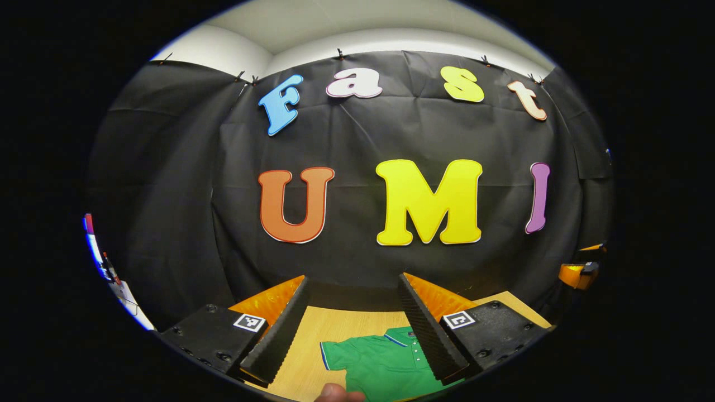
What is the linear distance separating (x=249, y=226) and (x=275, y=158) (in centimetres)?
31.7

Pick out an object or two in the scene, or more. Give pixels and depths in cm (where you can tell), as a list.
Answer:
- green polo shirt [379, 365]
- wooden table [329, 330]: 46.3 cm

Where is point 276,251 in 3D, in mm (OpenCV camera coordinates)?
(-297, 194, 597)

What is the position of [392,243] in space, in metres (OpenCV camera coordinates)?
(0.111, 0.134, 0.533)

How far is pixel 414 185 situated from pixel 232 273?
855mm

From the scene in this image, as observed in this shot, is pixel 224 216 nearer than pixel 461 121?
No

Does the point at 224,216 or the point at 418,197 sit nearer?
the point at 418,197

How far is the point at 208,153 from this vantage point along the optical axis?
0.57 m

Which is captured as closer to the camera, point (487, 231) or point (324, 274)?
point (487, 231)

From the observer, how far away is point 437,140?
1.690 feet

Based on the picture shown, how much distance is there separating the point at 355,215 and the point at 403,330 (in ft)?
1.57

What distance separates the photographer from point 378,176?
55.3 centimetres

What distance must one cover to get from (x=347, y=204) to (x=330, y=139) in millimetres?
268

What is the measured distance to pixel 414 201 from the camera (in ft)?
1.71

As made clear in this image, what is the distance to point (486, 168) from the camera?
1.539 feet

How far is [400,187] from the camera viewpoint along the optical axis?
0.53 metres

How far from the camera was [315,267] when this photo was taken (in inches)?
22.46

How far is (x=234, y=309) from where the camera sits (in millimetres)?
73
